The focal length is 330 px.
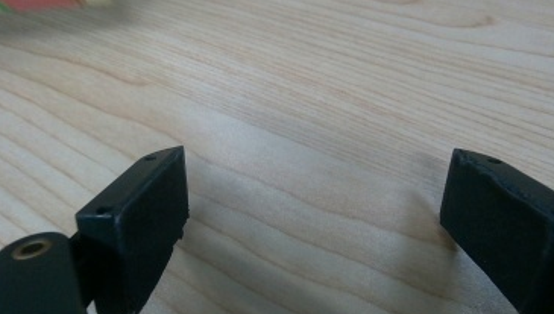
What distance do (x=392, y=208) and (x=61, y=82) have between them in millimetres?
134

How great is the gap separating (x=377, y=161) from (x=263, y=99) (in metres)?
0.048

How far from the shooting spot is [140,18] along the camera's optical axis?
14.8cm

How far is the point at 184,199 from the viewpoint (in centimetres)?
9.1

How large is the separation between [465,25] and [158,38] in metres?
0.133

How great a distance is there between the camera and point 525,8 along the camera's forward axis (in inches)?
5.70

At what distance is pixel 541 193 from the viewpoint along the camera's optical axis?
64mm

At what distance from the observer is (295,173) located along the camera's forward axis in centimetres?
11.1

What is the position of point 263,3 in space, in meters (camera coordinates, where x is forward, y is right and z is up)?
(0.151, -0.006, 0.071)

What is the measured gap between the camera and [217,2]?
152 millimetres

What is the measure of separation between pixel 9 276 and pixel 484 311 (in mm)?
109

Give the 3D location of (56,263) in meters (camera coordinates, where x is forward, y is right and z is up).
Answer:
(0.055, -0.036, -0.018)

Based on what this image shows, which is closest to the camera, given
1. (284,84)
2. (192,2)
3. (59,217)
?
(59,217)

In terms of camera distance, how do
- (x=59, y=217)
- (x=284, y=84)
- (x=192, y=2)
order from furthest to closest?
(x=192, y=2)
(x=284, y=84)
(x=59, y=217)

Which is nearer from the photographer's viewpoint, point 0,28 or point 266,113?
point 266,113

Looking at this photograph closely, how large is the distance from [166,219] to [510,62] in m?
0.142

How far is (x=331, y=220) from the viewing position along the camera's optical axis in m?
0.103

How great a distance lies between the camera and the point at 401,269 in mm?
96

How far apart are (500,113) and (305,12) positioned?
0.089 metres

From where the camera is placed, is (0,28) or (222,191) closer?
(222,191)

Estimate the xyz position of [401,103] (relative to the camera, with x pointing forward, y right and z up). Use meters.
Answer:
(0.123, 0.047, 0.020)

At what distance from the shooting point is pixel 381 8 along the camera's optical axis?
0.483 feet
